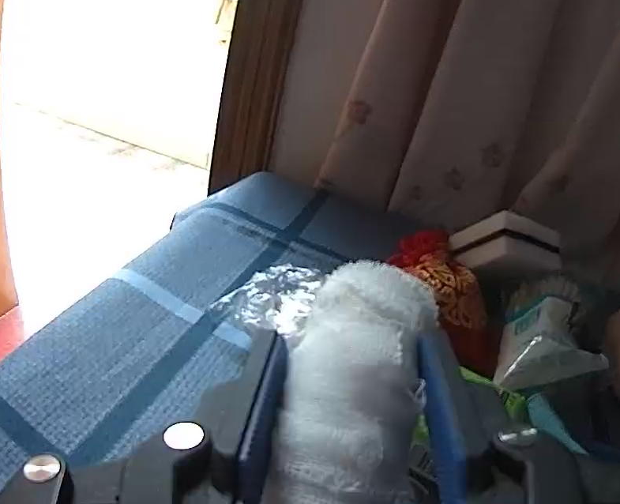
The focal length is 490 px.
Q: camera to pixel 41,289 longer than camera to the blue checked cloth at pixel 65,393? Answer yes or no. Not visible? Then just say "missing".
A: yes
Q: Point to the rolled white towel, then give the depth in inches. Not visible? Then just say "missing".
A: 345,408, 3.9 inches
